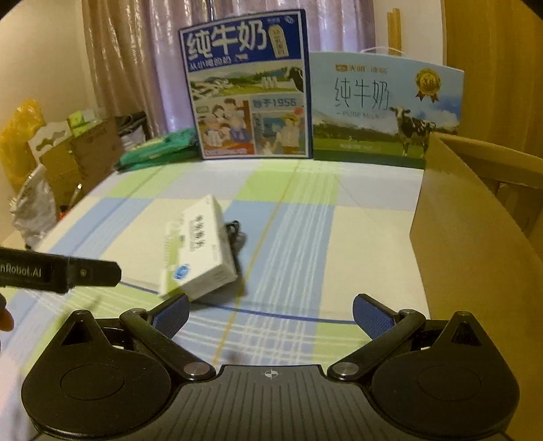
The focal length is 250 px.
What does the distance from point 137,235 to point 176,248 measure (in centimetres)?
12.1

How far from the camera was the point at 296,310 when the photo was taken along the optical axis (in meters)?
0.216

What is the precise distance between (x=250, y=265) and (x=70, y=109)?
195.1 cm

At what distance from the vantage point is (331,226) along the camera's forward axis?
300mm

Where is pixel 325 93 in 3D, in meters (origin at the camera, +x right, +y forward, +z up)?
(0.091, 0.365, 0.231)

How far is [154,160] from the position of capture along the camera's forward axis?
1.653 ft

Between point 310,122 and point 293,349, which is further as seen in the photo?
point 310,122

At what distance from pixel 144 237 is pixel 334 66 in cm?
38.6

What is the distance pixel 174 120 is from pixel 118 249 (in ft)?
4.498

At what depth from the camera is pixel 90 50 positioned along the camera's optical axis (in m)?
1.092

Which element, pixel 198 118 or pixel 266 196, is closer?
pixel 266 196

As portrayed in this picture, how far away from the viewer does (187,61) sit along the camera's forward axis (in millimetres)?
364

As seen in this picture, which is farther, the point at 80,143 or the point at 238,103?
the point at 80,143

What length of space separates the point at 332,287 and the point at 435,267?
0.099m

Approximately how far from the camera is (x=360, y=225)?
0.296m

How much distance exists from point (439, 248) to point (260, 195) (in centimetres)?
25.4

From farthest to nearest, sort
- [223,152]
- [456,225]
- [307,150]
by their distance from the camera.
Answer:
[223,152]
[307,150]
[456,225]

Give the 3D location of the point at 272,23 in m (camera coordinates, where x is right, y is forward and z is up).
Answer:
(0.005, 0.302, 0.337)

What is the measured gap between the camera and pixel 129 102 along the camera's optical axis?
137.8 cm

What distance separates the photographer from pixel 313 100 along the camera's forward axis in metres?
0.378

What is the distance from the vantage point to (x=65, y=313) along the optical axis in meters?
0.221

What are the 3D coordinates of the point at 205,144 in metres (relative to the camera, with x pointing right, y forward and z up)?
(-0.128, 0.473, 0.179)

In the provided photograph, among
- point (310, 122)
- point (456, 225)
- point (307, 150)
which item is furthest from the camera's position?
point (307, 150)
